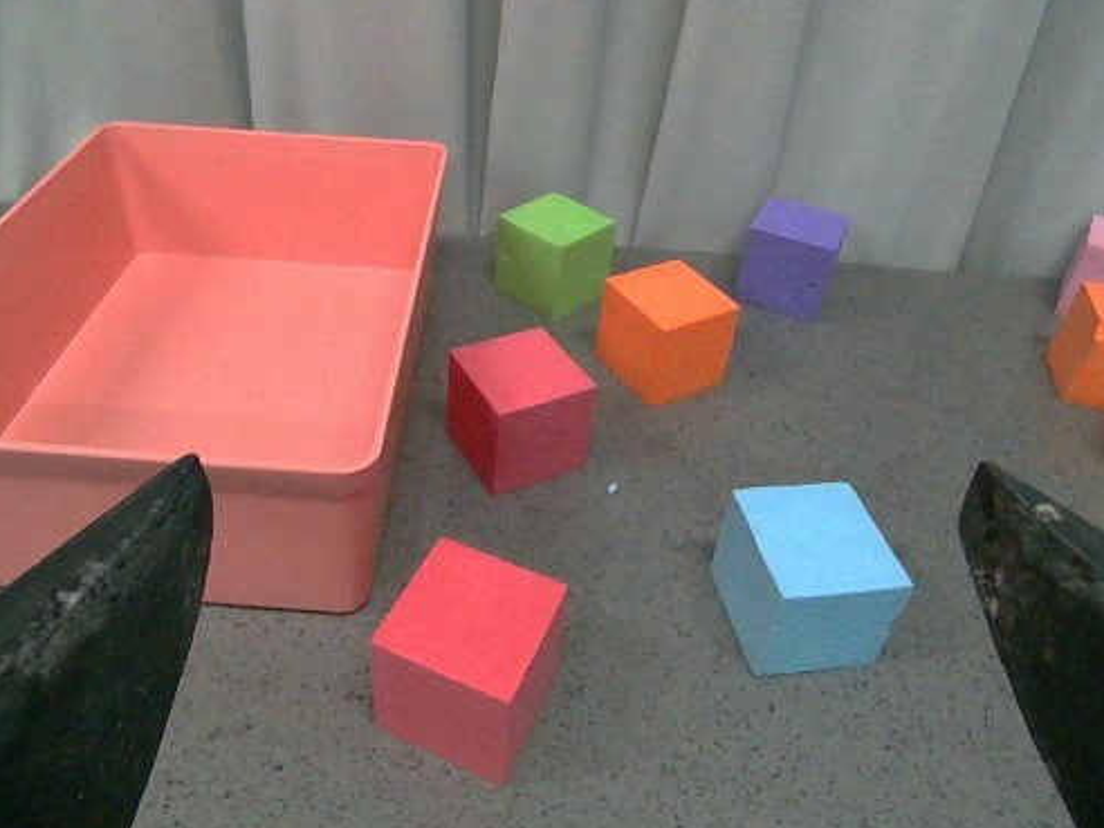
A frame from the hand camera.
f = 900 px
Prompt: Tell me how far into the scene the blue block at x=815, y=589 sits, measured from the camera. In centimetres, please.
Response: 37.6

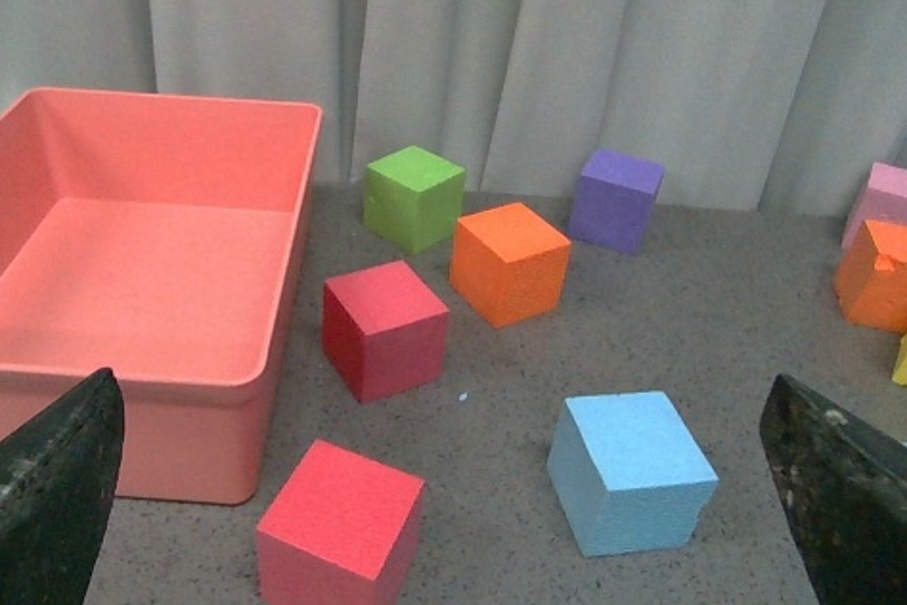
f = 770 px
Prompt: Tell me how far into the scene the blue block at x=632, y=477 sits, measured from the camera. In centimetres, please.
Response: 37.9

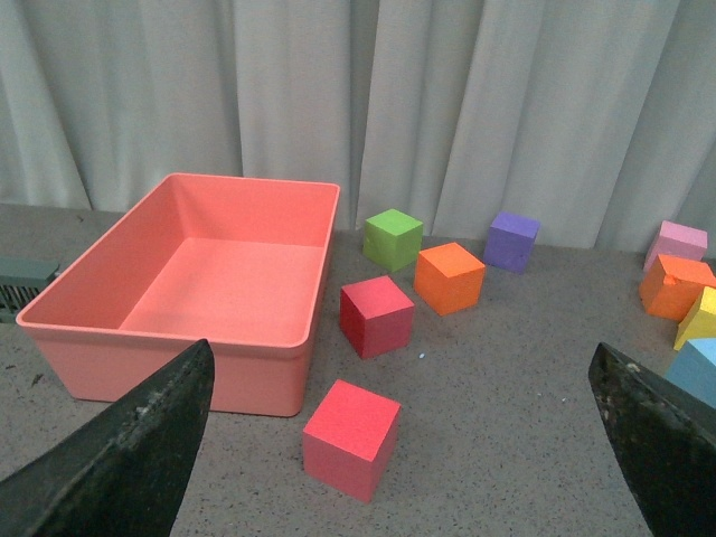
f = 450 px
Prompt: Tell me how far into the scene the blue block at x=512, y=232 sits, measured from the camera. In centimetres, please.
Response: 63.7

